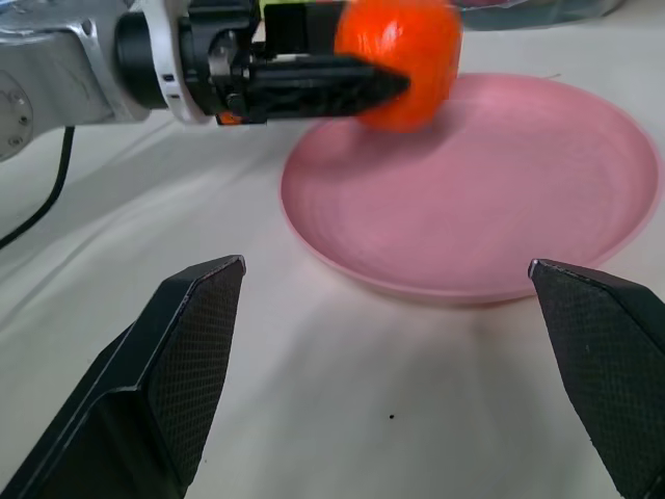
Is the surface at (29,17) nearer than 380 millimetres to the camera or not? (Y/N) Y
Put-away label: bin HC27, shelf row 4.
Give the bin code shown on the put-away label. The bin code is HC27.
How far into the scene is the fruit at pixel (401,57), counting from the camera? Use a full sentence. The distance from the camera to the fruit at pixel (401,57) is 202 millimetres.
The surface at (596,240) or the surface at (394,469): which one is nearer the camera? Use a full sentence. Out of the surface at (596,240) and the surface at (394,469), closest to the camera is the surface at (394,469).
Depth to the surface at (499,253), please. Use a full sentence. The surface at (499,253) has a depth from the camera of 199 millimetres.
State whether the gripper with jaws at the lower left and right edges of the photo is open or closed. Open
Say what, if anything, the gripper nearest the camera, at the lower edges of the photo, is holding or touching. The nearest gripper isn't holding anything between its jaws.
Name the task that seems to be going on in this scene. Moving an orange object over a pink plate
